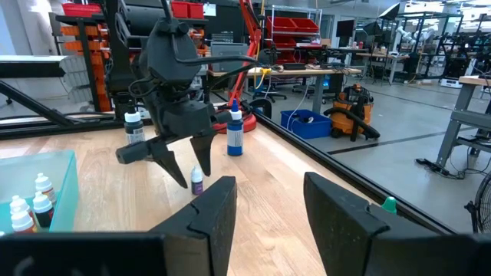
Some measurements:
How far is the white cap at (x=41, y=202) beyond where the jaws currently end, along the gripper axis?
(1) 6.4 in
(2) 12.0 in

(1)

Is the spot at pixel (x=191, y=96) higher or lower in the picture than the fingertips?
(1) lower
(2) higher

(2)

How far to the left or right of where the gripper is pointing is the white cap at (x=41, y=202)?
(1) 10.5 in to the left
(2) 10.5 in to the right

(1)

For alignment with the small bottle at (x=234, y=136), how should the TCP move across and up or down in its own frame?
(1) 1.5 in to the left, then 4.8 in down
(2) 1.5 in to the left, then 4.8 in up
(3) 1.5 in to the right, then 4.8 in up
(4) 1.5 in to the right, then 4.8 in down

(1)

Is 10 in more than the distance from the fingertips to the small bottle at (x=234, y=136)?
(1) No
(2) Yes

(1)

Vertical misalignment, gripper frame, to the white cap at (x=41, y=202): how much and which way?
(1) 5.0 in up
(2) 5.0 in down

(2)

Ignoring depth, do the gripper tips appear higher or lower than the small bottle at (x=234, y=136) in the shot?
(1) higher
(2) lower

(2)

